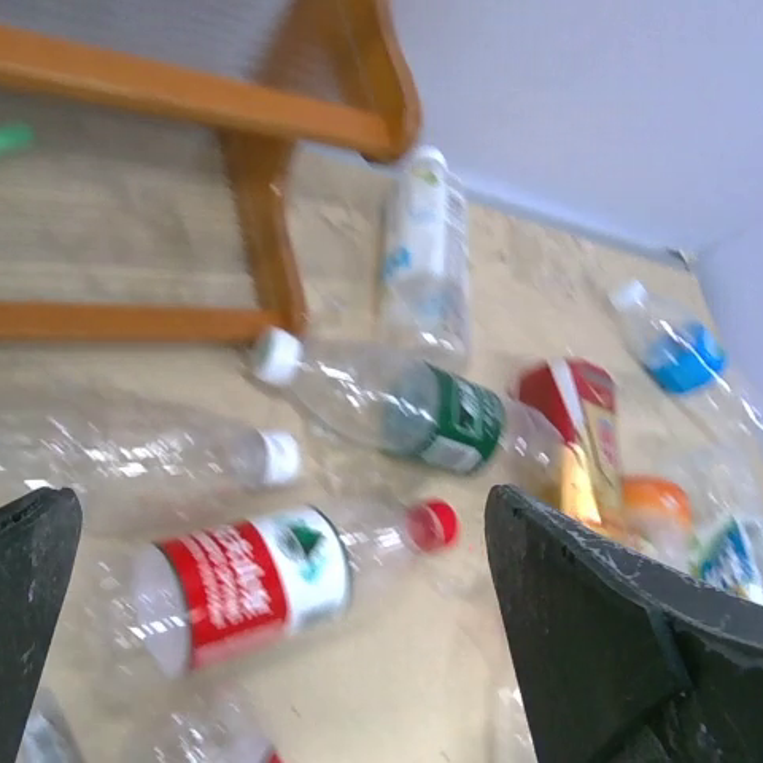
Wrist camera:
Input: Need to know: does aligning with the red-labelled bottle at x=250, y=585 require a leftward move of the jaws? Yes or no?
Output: Yes
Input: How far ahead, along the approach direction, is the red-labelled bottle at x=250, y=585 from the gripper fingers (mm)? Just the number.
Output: 63
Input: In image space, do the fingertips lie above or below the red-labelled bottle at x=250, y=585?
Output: Above
